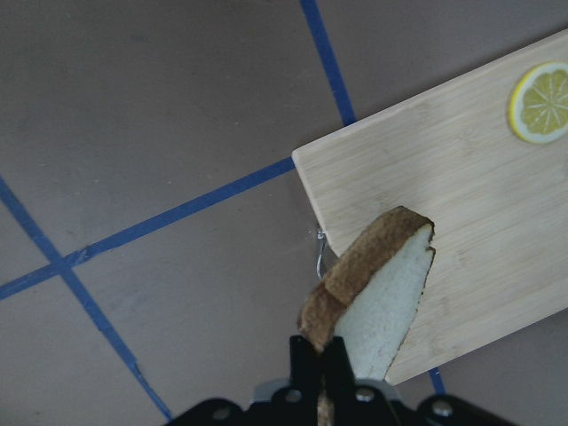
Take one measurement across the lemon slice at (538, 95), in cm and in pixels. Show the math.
Real size: about 5.5 cm
Edge pixels: (538, 66), (538, 143)
Size in the image = 143 - 66 = 77 px
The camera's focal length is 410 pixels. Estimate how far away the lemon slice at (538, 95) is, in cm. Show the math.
Distance from the camera = focal length * real size / size in the image = 410 * 5.5 / 77 = 29.3 cm
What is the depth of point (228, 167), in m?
0.29
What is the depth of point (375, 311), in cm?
15.7
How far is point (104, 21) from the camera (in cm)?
25.0
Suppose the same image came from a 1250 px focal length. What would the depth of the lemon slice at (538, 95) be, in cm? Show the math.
Distance from the camera = focal length * real size / size in the image = 1250 * 5.5 / 77 = 89.3 cm
